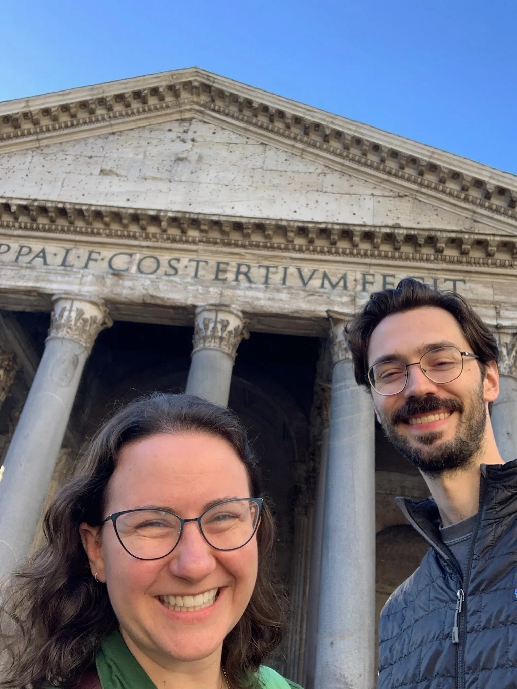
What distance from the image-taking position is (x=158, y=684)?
53.8 inches

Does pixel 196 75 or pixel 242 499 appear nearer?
pixel 242 499

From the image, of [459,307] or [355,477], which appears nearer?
[459,307]

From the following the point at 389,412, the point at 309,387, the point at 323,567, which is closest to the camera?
the point at 389,412

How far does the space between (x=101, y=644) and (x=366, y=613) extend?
244 inches

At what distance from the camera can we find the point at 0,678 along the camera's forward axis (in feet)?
6.63

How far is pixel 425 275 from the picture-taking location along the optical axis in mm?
9500

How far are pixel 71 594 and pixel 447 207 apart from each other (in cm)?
1056

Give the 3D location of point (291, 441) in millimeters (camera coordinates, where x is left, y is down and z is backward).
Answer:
(-827, 2389, -13656)

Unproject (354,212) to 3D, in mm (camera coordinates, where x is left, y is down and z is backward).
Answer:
(-1843, -2531, -10570)

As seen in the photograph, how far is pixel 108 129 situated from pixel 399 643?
1221 cm

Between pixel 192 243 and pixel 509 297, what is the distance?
5.53m

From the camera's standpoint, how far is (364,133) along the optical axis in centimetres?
1100

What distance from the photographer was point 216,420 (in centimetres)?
171

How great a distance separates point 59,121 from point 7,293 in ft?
14.5

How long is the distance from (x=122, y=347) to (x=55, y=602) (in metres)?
13.2

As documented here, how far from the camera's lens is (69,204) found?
388 inches

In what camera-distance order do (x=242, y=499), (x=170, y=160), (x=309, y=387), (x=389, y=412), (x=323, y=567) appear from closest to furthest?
(x=242, y=499), (x=389, y=412), (x=323, y=567), (x=170, y=160), (x=309, y=387)

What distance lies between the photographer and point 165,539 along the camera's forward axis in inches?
55.0

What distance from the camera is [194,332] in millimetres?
9305

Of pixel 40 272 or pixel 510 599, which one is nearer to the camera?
pixel 510 599

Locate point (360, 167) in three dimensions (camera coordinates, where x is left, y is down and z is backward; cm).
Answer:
(-204, -354, -1106)

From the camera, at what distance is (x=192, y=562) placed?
1.36 meters
